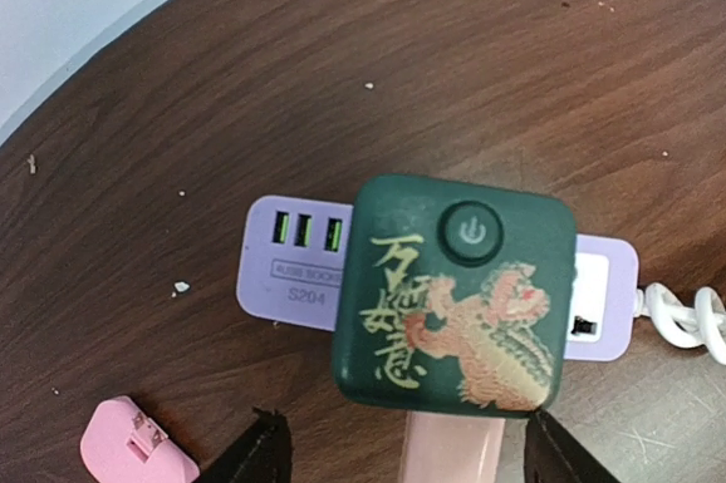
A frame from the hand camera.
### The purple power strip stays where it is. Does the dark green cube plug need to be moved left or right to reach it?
left

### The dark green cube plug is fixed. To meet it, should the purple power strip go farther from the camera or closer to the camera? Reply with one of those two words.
closer

